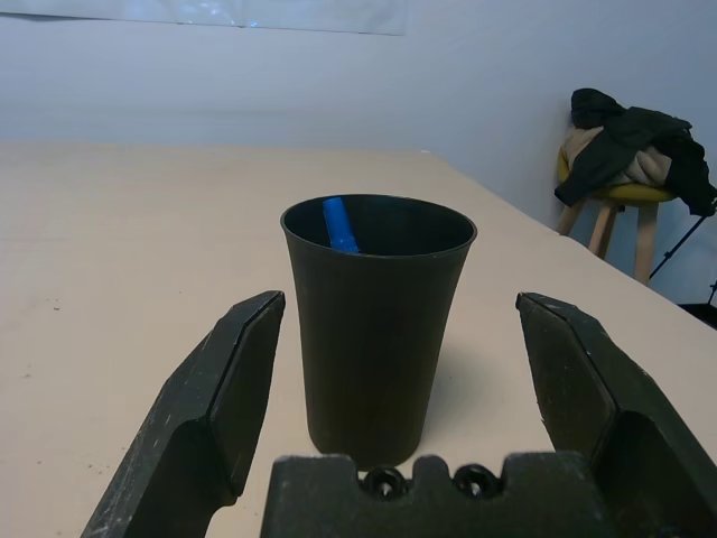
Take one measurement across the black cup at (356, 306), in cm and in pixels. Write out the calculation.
Real size ≈ 12.9 cm
Edge pixels: (318, 448), (387, 196)
Size in pixels = √((387 − 318)² + (448 − 196)²) = 261 px
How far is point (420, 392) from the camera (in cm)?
20.0
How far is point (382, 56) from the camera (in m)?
1.361
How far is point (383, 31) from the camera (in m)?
1.320
